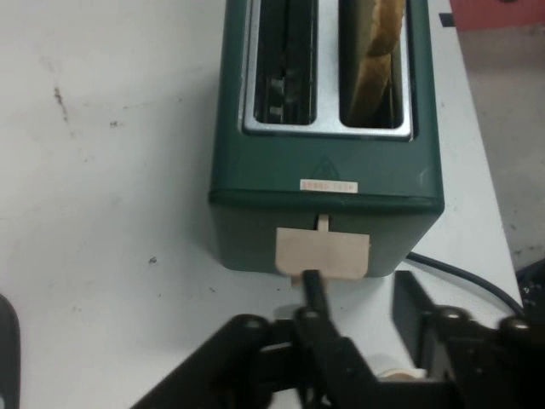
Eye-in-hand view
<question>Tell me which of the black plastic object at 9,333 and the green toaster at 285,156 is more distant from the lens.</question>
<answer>The black plastic object is further away.</answer>
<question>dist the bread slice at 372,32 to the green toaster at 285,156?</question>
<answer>Somewhere around 7.7 cm.</answer>
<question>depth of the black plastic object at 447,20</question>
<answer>The camera is 52.2 cm from the black plastic object at 447,20.</answer>
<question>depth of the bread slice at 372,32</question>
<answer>The camera is 26.6 cm from the bread slice at 372,32.</answer>
